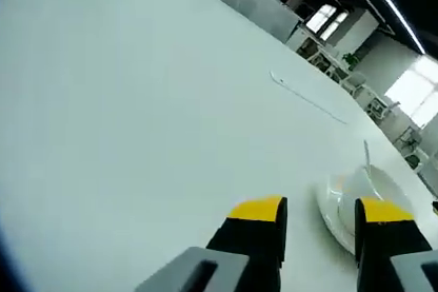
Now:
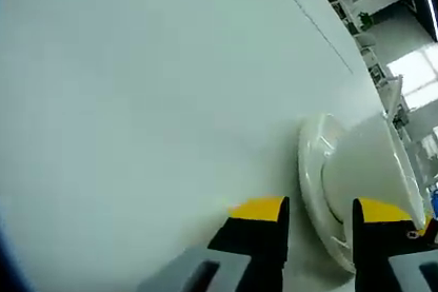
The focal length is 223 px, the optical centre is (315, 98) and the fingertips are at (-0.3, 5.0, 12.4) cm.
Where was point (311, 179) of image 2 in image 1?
[330, 218]
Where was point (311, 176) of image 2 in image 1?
[330, 216]
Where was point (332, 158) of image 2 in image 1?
[342, 201]
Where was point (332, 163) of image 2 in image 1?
[343, 205]
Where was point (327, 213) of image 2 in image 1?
[347, 234]
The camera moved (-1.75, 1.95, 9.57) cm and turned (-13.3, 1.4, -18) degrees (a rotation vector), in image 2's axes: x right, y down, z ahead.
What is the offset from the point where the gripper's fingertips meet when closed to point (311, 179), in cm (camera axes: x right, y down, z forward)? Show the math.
In image 1: (330, 218)
Lens distortion: too large to triangulate
Estimated depth ≈ 13.7 cm
Right of the camera ≈ -0.3 cm
Down from the camera ≈ 5.2 cm
Offset = (right, down, depth) − fingertips = (-0.3, 5.2, 13.7) − (-0.3, 5.0, 12.4) = (0.0, 0.2, 1.3) cm
Between the fingers? maybe
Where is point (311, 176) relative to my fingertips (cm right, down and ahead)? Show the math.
In image 1: (330, 216)
Lens distortion: too large to triangulate
Estimated depth ≈ 13.9 cm
Right of the camera ≈ -0.3 cm
Down from the camera ≈ 5.1 cm
Offset = (right, down, depth) − fingertips = (-0.3, 5.1, 13.9) − (-0.3, 5.0, 12.4) = (0.0, 0.1, 1.5) cm
Between the fingers? maybe
